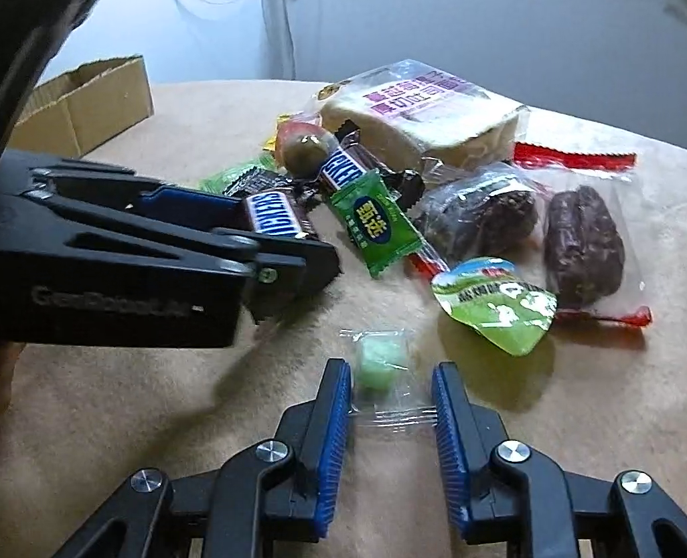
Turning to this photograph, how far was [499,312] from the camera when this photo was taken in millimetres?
121

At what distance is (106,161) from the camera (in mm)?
293

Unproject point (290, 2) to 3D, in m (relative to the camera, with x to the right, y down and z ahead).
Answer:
(-0.124, -0.566, 0.710)

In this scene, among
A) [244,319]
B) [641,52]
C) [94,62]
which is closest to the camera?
[244,319]

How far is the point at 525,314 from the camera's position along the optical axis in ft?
0.387

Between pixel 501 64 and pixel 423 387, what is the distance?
70.5 cm

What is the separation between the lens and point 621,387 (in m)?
0.116

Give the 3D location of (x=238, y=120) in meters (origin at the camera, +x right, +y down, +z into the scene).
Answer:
(-0.090, -0.131, 0.320)

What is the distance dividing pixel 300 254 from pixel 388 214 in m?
0.047

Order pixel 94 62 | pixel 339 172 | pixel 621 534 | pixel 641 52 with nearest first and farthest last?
pixel 621 534 < pixel 339 172 < pixel 94 62 < pixel 641 52

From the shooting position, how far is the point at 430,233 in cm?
17.1

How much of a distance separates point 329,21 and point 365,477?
2.724ft

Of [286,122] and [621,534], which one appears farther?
[286,122]

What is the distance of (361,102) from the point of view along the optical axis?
226mm

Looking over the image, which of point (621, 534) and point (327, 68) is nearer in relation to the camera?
point (621, 534)

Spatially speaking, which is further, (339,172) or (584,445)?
(339,172)

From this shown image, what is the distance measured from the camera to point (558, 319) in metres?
0.141

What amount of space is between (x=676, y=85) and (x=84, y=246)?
83.3cm

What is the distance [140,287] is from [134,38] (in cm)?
59.9

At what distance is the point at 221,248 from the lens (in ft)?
0.350

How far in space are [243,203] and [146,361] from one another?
8.0 cm

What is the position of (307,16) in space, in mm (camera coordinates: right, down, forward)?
(-85, -532, 719)

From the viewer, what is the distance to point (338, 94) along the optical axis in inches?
9.40
